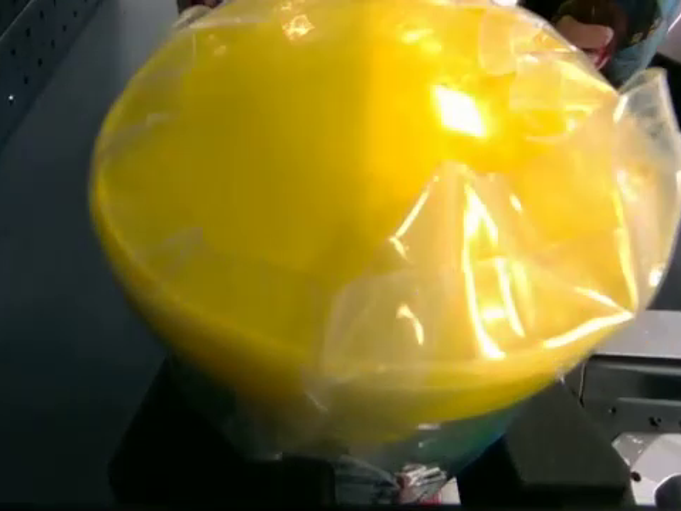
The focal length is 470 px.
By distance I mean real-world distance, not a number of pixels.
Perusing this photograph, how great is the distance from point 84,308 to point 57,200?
0.091 m

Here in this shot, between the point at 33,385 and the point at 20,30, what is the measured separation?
0.888 feet

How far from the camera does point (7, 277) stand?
0.257 metres

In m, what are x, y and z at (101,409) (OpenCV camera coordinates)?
(-0.120, 0.078, 0.223)

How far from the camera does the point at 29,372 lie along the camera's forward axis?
227mm

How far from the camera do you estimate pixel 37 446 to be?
0.210m

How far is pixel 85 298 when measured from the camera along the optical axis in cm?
25.4

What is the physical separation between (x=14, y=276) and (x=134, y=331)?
8.3 cm

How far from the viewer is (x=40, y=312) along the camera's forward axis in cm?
24.6

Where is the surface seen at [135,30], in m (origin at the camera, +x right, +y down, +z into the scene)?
(-0.192, -0.211, 0.423)

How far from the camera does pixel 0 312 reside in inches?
9.59

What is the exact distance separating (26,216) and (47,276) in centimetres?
5.4

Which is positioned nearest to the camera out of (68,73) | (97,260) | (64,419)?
(64,419)

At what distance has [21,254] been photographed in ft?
0.877

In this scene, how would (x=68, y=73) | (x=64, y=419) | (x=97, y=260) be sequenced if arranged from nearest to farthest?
(x=64, y=419)
(x=97, y=260)
(x=68, y=73)

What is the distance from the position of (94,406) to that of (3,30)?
0.911ft

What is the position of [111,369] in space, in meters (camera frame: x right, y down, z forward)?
(-0.121, 0.060, 0.234)

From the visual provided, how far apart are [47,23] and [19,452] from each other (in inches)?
13.23

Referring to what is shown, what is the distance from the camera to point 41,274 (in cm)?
26.1

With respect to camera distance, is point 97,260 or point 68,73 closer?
point 97,260

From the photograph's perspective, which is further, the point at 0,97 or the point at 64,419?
the point at 0,97

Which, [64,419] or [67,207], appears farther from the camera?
[67,207]

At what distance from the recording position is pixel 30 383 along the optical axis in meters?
0.224
